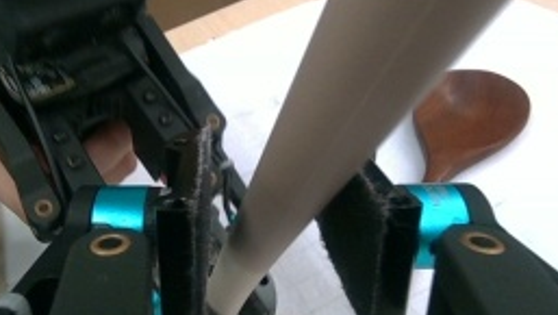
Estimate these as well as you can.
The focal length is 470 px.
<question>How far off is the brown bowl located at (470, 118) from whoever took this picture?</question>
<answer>0.349 meters.</answer>
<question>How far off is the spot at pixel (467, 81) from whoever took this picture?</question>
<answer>0.373 meters.</answer>
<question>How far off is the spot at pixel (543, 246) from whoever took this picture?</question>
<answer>0.283 meters.</answer>
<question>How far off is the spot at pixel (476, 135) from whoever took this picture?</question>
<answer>0.333 meters.</answer>
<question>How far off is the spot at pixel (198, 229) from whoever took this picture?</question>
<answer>0.077 meters.</answer>
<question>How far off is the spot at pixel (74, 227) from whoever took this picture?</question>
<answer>0.077 meters.</answer>
